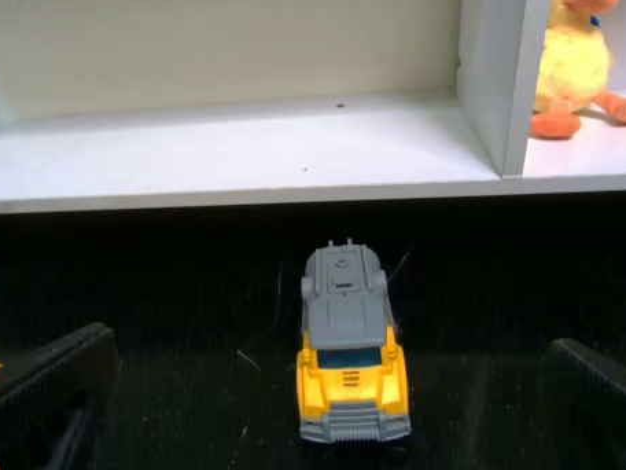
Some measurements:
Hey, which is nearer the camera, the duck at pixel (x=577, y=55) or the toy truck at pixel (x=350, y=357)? The toy truck is the nearer one.
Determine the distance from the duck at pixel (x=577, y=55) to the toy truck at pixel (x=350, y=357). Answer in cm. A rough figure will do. ~27 cm
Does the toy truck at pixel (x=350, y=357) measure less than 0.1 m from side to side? yes
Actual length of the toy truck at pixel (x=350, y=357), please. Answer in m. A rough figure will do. Roughly 0.11 m.
